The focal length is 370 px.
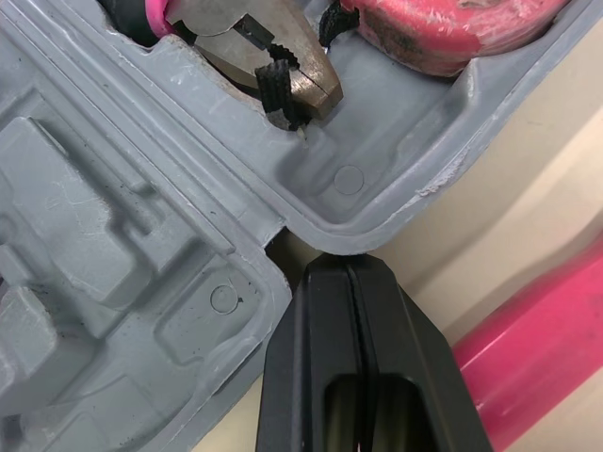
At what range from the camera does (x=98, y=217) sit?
9.6 centimetres

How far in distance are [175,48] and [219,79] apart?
1.7cm

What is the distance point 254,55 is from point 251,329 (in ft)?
0.23

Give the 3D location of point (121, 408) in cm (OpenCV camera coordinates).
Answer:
(-5.0, 4.8, 9.8)

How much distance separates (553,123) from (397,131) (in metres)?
0.04

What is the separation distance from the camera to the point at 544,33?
0.08 metres

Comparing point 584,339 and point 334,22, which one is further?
point 334,22

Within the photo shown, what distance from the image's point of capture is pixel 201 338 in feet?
0.32

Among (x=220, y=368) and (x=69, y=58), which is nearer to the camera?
(x=220, y=368)

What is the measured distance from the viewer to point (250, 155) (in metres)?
0.09

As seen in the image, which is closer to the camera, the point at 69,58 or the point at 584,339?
the point at 584,339

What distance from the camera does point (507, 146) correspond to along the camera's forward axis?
0.10 metres

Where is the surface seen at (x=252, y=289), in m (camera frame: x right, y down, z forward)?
(-0.014, 0.016, 0.099)

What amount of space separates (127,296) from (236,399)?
3.8cm

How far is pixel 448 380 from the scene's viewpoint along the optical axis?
61 mm

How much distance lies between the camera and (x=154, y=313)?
3.91 inches

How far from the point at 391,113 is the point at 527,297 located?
0.188 feet

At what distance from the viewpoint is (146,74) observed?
102mm

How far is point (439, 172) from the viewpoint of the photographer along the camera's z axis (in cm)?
7.9

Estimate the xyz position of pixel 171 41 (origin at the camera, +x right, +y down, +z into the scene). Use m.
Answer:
(-0.038, -0.052, 0.102)

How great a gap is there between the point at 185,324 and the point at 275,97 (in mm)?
64
